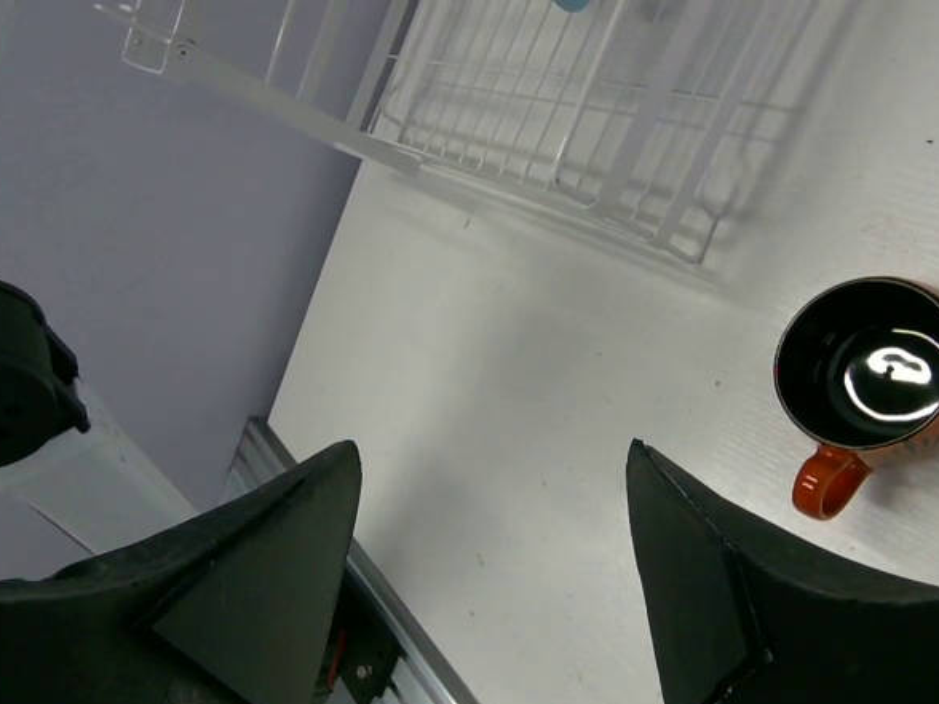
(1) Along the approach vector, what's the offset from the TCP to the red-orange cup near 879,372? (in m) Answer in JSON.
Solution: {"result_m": 0.107}
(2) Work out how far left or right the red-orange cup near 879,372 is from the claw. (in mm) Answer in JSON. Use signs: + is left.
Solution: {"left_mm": -174}
